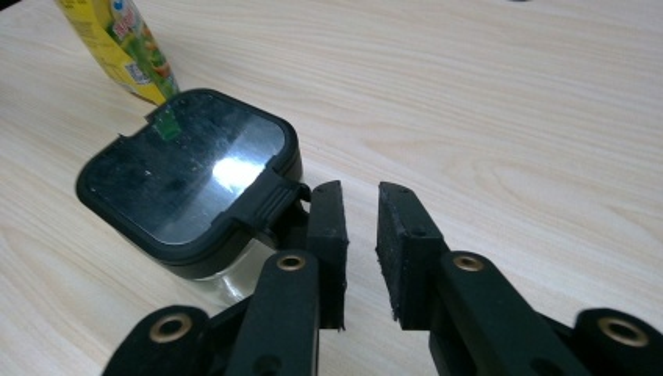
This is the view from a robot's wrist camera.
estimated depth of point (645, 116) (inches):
9.8
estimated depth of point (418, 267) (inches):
2.9
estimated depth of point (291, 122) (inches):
10.6
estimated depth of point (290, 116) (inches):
10.8
